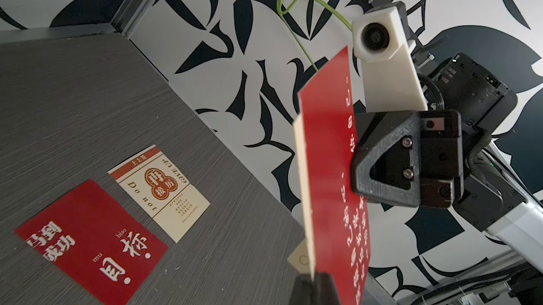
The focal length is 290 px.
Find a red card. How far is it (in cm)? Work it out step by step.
Position in the image: (86, 234)
Opposite edges: (51, 205), (144, 279)
Size in pixels = sqrt((144 - 51)**2 + (279 - 205)**2) = 119 px
Physical size ~ 14.3 cm
Distance from the camera = focal length * physical size / size in pixels = 290 * 14.3 / 119 = 34.8 cm
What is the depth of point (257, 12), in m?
0.632
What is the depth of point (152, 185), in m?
0.470
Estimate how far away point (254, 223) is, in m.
0.605
